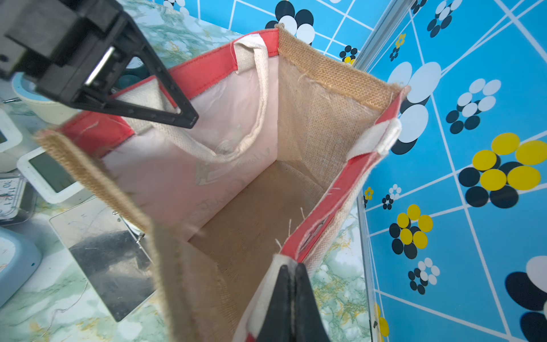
- Tell me if the point at column 144, row 311 is nearer to the camera than 600 mm. Answer yes or no.
- yes
- Next: the point at column 378, row 295 or the point at column 163, row 43, which is closer to the camera?
- the point at column 378, row 295
- What depth does the camera see the point at column 323, row 303 at?
- 340 mm
- Quick check: how far is the point at column 323, row 303 from the point at column 163, row 43?
- 630 mm
- Say the depth of the point at column 432, row 326.
- 291 mm
- From the camera, how far is the point at column 313, row 150?
- 286 mm
- Tell me how far into the scene the point at column 456, row 123 sits, measured from the camera.
- 311 mm
- how far the point at column 456, row 123 from the point at column 313, row 150
- 242 mm
